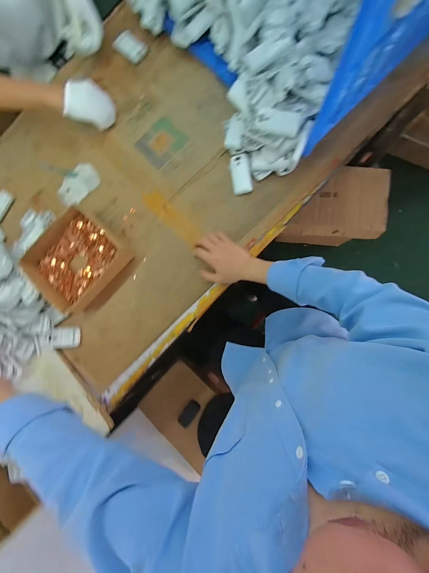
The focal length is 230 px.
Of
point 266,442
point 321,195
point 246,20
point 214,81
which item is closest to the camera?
point 266,442

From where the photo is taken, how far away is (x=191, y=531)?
0.803ft

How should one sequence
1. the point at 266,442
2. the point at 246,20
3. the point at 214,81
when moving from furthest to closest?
the point at 214,81
the point at 246,20
the point at 266,442

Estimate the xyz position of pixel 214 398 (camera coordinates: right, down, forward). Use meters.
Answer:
(-0.001, 0.441, 0.920)

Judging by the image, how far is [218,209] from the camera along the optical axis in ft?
1.91

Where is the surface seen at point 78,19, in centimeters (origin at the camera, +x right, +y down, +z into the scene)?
(-33.6, -65.7, 57.3)

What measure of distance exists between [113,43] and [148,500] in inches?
40.11

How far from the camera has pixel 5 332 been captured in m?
0.56

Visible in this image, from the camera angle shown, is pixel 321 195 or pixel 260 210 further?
pixel 321 195

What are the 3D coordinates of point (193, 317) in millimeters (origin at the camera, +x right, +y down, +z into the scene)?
(-54, 79, 589)

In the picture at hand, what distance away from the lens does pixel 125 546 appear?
0.869ft

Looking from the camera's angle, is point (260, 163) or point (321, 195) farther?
point (321, 195)

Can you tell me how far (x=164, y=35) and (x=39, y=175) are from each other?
0.50 metres

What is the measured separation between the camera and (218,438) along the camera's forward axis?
350mm

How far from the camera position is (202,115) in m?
0.59

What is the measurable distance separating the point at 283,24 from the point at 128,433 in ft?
3.96

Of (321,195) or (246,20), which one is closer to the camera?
(246,20)

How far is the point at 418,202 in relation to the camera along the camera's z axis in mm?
1665

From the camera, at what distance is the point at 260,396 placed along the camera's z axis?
375mm

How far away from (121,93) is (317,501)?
2.936ft

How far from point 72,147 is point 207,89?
0.39 metres

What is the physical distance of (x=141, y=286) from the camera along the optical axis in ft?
1.97

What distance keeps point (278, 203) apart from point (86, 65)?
0.67 meters
